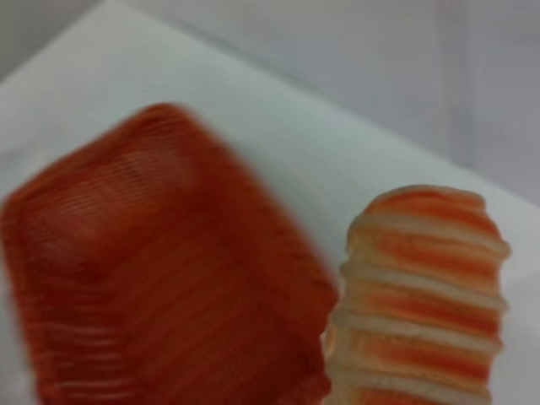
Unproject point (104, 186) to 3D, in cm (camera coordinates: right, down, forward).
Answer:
(-16.4, -1.7, 49.2)

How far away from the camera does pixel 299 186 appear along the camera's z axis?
1.619ft

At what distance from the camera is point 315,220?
47.0 cm

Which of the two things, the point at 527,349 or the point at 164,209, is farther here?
the point at 164,209

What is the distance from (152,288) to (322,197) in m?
0.182

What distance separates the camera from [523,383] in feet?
1.239

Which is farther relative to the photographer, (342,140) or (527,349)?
(342,140)

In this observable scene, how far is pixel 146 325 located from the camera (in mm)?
465

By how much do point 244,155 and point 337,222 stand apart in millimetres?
130

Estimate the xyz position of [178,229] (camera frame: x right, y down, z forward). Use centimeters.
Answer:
(-9.7, 2.6, 50.7)

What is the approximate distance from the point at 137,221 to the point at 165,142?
8.3cm

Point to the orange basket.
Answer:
[161,270]

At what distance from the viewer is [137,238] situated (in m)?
0.501

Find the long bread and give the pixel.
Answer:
(418, 305)

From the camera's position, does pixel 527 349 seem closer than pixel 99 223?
Yes

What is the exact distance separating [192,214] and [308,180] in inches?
4.72

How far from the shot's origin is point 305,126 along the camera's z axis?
20.80 inches

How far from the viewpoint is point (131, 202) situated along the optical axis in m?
0.500

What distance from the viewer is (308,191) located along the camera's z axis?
0.487m
